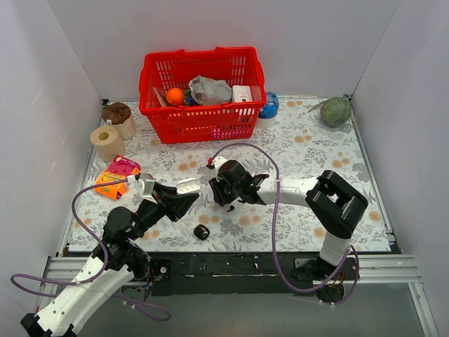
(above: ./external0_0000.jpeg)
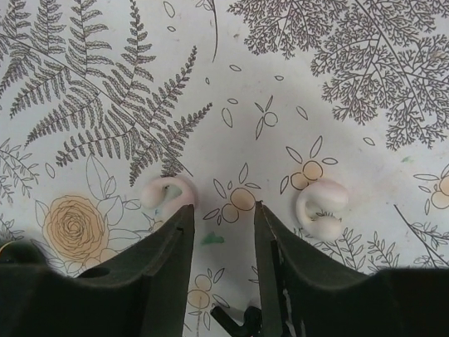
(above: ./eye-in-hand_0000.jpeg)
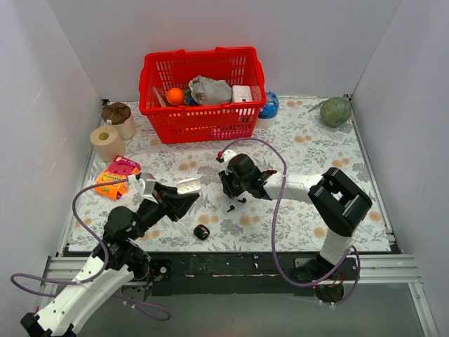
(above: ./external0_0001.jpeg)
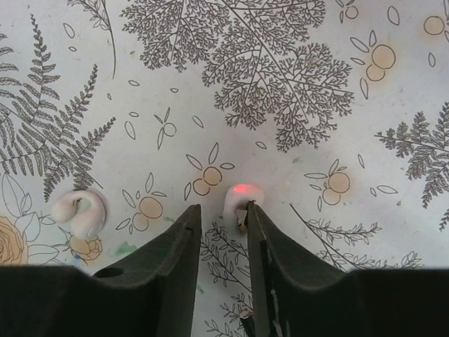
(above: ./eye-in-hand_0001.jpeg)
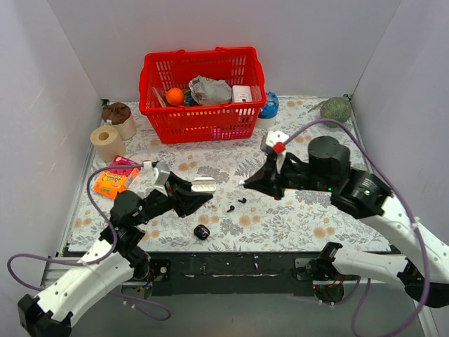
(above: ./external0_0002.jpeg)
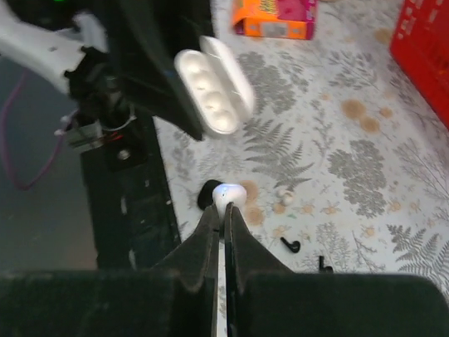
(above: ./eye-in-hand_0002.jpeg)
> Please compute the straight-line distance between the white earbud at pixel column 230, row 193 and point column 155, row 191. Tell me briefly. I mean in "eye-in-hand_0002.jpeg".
Best guess: 40.0 cm.
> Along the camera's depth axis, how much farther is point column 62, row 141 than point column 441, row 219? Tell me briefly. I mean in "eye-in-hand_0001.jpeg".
2.4 cm.
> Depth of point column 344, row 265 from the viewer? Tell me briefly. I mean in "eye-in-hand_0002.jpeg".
It's roughly 45.6 cm from the lens.
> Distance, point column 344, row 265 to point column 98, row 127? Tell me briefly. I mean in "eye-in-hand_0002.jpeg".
About 46.3 cm.
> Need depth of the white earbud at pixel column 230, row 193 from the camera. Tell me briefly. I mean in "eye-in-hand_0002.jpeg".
Approximately 14.8 cm.
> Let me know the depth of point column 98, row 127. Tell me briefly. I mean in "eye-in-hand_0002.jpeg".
About 58.1 cm from the camera.
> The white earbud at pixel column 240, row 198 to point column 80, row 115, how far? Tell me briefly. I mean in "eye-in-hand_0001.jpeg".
About 9.4 cm apart.
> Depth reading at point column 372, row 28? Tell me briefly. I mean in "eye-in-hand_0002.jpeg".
I'd say 62.2 cm.
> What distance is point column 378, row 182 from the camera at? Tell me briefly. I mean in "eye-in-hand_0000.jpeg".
Its depth is about 14.9 cm.
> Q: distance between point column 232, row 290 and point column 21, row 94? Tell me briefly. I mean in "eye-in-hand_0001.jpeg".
Around 15.2 cm.
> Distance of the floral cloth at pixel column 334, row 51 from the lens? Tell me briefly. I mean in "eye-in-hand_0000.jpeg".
Roughly 14.6 cm from the viewpoint.
